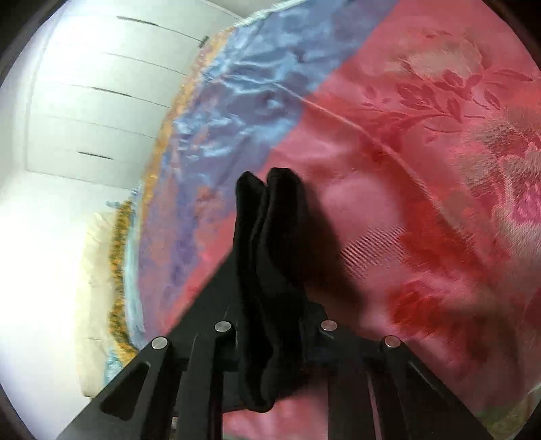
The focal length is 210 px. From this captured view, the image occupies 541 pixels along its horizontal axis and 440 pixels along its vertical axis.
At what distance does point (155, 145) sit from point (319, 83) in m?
1.510

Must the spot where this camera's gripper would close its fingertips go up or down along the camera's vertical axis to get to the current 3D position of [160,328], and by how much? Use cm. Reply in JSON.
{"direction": "down", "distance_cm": 25.6}

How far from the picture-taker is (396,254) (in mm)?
90

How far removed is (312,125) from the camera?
0.153m

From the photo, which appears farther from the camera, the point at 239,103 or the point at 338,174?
the point at 239,103

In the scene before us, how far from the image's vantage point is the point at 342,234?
0.386 feet

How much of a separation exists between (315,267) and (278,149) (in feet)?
0.384

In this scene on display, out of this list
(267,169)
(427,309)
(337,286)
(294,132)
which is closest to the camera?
(427,309)

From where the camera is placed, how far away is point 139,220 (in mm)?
1171

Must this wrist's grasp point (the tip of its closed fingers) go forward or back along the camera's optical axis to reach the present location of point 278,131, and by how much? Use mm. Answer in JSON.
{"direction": "forward", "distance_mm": 60}

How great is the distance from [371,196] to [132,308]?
125.1 cm

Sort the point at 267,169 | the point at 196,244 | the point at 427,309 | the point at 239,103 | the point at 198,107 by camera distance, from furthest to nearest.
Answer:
the point at 198,107 → the point at 196,244 → the point at 239,103 → the point at 267,169 → the point at 427,309

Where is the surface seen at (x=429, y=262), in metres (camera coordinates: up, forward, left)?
(-0.014, 0.076, -0.072)

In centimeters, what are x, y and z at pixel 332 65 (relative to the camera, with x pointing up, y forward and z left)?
(15.3, 13.9, -5.4)

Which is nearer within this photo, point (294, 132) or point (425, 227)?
point (425, 227)

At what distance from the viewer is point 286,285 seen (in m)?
0.104

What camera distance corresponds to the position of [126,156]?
1.851m

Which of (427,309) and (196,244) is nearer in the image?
(427,309)

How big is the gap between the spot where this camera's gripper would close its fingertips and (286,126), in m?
0.147

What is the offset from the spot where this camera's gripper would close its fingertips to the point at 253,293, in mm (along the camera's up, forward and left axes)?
(6, -26, 12)

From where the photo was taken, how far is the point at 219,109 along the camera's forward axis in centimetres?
32.7

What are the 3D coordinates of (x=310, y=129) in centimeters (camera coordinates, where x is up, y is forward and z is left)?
(8.4, 15.4, -3.0)

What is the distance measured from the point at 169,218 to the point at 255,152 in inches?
14.45

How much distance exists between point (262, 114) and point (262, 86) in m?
0.057

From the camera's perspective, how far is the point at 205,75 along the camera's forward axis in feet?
1.729

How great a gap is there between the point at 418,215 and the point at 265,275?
8.5 centimetres

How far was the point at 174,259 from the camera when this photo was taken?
0.415 metres
